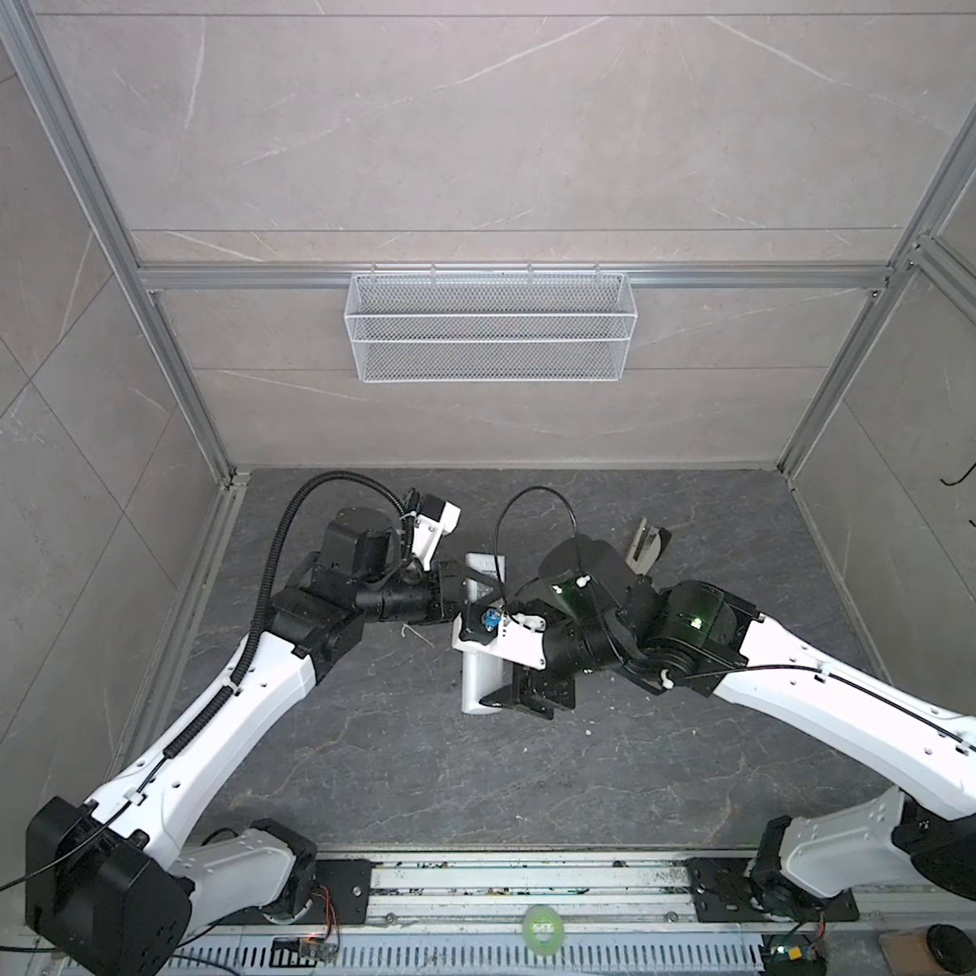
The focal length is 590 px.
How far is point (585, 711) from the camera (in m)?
0.906
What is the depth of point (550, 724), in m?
0.894
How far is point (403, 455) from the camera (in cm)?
125.2
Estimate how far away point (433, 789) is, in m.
0.833
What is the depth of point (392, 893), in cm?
76.1
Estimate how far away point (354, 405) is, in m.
1.145
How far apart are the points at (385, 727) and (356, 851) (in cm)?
16.5
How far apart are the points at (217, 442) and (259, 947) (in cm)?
86.6
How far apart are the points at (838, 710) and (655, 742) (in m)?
0.484
